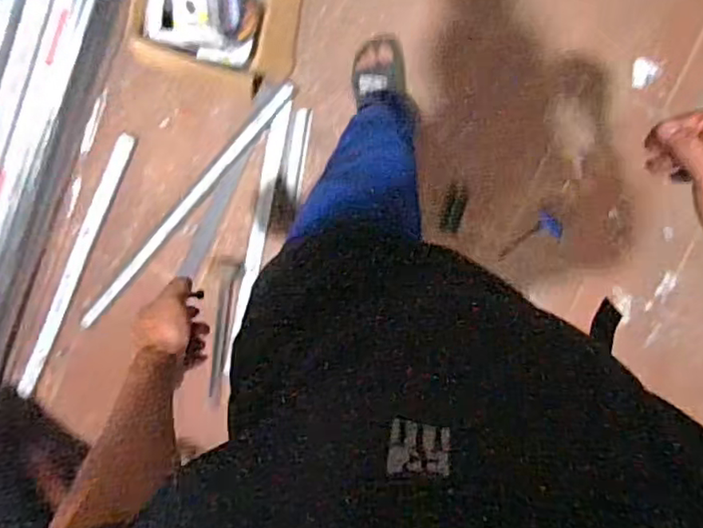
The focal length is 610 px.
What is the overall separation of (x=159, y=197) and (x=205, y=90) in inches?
10.16

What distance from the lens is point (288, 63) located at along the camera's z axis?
4.178ft

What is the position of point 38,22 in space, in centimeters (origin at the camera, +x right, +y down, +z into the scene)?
(-62.7, -49.3, 122.2)

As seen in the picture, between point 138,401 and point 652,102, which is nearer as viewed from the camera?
point 138,401

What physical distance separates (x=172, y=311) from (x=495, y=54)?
102.9 centimetres

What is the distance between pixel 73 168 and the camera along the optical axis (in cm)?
133.9

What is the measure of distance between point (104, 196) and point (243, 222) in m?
0.30

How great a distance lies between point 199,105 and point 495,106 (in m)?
0.68

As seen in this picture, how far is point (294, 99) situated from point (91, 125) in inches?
17.04

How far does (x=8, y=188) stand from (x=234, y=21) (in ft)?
1.99

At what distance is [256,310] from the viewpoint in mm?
611

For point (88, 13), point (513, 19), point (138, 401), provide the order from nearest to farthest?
point (138, 401) < point (88, 13) < point (513, 19)

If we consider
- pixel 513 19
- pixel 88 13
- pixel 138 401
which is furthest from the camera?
pixel 513 19

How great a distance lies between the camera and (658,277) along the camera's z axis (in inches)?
54.68

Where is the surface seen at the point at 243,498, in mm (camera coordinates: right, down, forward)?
(-80, 174, 506)

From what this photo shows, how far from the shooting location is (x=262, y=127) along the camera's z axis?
1319 millimetres

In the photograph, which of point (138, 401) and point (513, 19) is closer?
point (138, 401)

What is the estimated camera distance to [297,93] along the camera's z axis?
1.30 m

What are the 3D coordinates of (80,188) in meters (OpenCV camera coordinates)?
(-0.581, -0.175, 1.356)

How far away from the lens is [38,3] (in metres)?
1.21

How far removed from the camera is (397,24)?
130.1 cm

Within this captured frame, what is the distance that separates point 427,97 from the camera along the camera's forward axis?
137.8 centimetres

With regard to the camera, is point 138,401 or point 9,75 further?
point 9,75
